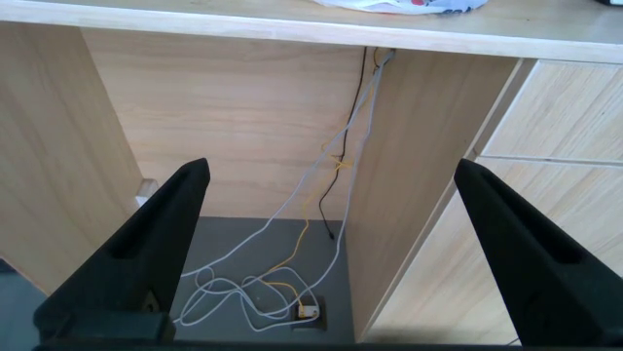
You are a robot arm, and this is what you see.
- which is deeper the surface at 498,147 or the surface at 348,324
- The surface at 348,324
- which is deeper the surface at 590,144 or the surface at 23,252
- The surface at 23,252
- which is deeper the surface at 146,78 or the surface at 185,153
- The surface at 185,153
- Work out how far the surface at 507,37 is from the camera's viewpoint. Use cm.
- About 31.1 centimeters
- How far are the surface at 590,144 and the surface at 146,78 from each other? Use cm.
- About 92.1 centimeters
